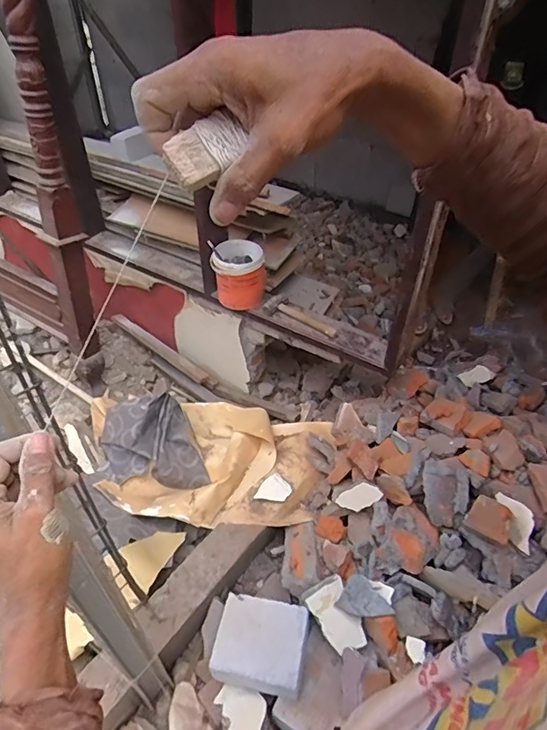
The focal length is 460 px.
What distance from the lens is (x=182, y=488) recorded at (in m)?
1.767

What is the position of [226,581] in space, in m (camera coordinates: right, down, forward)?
(-0.155, 0.703, 1.518)

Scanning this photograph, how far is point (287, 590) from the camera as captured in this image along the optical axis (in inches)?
56.76

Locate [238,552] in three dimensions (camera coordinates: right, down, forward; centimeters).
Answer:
(-11.1, 59.2, 147.3)

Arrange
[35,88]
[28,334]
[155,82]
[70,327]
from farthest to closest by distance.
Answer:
[28,334] → [70,327] → [35,88] → [155,82]

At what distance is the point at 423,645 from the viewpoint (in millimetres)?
1267

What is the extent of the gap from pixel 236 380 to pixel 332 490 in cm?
69.4

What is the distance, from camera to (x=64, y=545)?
0.325 meters

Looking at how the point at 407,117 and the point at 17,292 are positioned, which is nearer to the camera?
the point at 407,117

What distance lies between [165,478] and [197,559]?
1.264 feet

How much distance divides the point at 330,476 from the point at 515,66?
1533mm

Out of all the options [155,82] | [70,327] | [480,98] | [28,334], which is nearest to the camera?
[155,82]

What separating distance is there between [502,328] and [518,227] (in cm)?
185.7

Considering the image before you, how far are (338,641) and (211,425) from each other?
0.900 metres

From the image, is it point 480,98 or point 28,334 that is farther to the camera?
point 28,334

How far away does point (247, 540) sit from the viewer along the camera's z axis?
150.1cm

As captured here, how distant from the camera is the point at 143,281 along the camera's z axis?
6.369ft

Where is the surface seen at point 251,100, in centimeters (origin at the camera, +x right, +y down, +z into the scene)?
(-1.2, -14.0, 23.8)

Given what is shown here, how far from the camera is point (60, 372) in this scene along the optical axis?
7.391ft

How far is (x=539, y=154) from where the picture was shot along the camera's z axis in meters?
0.284

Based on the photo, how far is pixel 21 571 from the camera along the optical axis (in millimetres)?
306

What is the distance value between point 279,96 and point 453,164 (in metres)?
0.123

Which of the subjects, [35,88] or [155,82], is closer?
[155,82]
